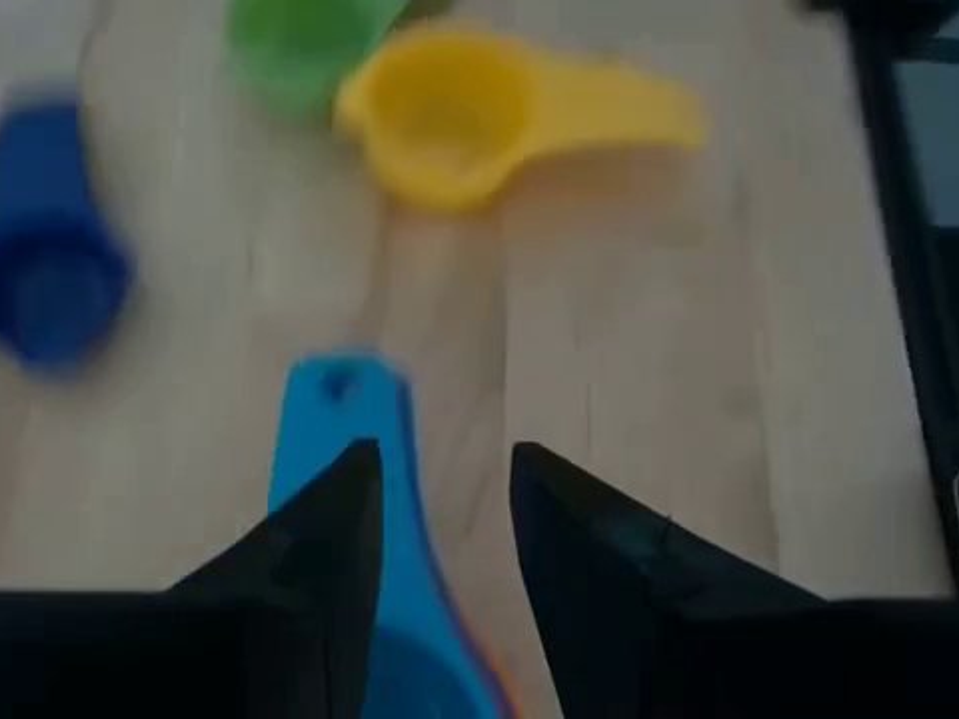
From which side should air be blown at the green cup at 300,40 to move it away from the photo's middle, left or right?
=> right
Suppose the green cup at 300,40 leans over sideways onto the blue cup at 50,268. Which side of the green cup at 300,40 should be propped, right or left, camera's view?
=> left
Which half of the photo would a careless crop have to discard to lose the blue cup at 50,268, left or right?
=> left
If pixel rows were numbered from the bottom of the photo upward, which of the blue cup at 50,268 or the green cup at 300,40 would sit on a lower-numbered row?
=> the blue cup
